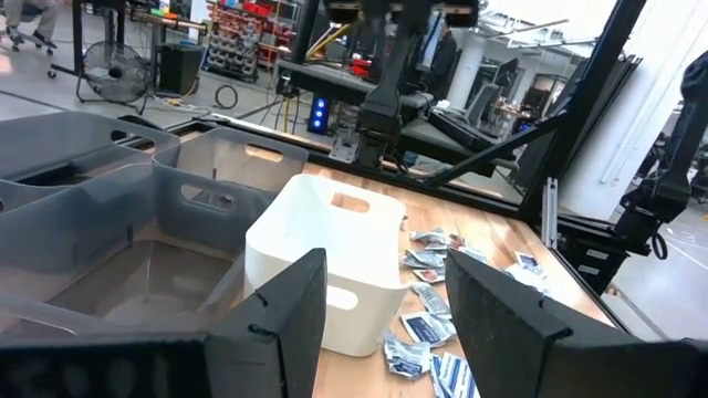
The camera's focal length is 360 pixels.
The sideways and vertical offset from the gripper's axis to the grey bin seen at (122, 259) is 25.4 centimeters left and 12.5 centimeters down.
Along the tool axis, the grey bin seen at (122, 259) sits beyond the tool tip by 22.8 centimeters.
